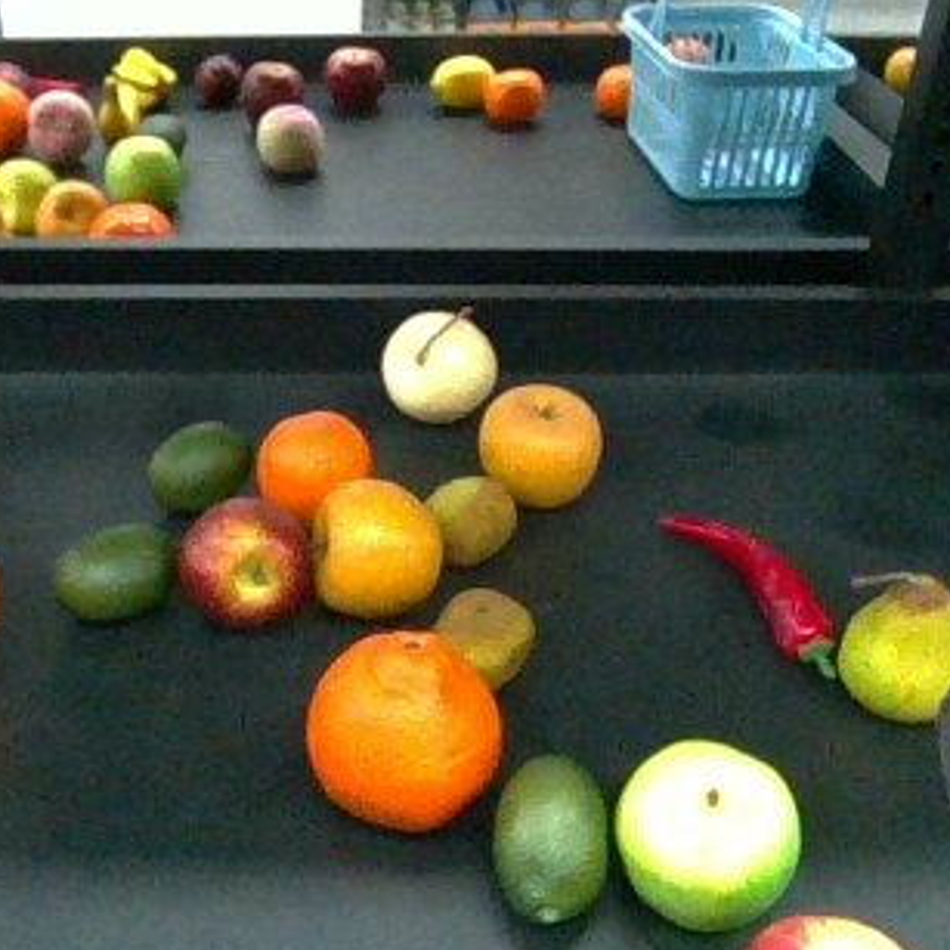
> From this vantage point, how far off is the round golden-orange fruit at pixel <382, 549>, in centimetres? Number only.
75.4
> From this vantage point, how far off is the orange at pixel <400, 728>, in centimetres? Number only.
60.2
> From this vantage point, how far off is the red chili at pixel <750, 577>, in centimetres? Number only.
79.0
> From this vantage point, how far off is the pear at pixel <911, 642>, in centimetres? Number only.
67.3
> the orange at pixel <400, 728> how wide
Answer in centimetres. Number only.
9.8
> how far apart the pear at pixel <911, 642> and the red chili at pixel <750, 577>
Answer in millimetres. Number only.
129
